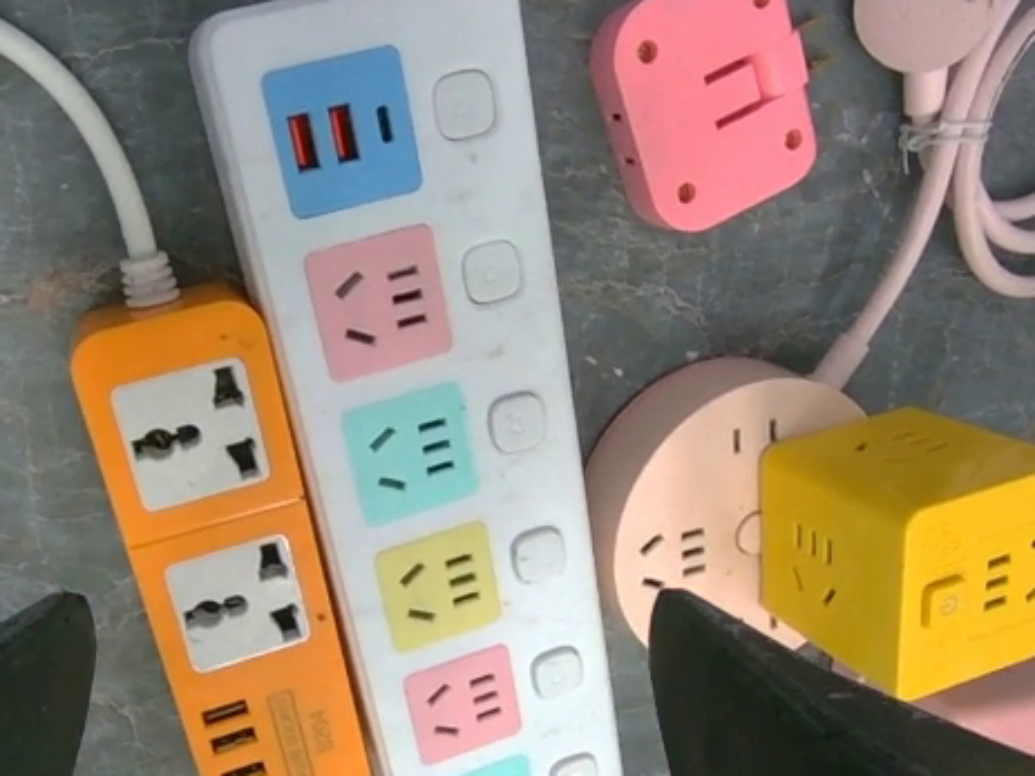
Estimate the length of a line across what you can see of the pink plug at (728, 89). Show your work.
True size ≈ 6.0 cm
Opposite edges: (608, 125), (806, 67)
Size in the image = √((806 − 608)² + (125 − 67)²) = 206 px
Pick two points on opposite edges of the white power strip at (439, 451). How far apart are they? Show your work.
True size ≈ 7.7 cm
Opposite edges: (308, 469), (576, 433)
Size in the image = √((576 − 308)² + (469 − 433)²) = 270 px
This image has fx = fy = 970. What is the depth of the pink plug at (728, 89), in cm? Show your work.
Distance from the camera = focal length × true size ÷ size in the image = 970 × 6.0 ÷ 206 = 28.3 cm
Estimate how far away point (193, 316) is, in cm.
23.4
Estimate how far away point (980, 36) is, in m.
0.267
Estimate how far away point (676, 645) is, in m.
0.136
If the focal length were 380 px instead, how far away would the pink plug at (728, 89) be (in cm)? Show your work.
Distance from the camera = focal length × true size ÷ size in the image = 380 × 6.0 ÷ 206 = 11.1 cm
